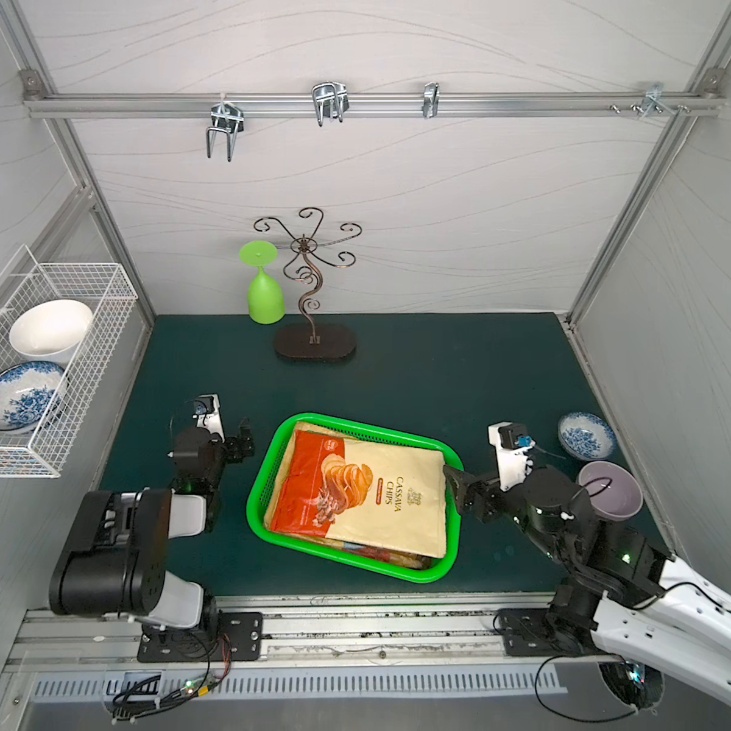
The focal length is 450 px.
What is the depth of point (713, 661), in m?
0.548
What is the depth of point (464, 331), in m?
1.231
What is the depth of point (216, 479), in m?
0.775
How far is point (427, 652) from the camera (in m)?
0.742
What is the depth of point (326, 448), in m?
0.839
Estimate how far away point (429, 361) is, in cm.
116.5
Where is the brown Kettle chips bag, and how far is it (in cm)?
(395, 558), 78.8 cm
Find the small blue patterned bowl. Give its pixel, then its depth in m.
(588, 436), 0.993 m
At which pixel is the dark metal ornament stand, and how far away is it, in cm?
(295, 342), 117.1 cm
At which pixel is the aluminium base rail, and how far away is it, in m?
(385, 645), 0.743 m
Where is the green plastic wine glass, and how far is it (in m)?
(269, 309), 0.988 m
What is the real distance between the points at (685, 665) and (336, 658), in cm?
48.7
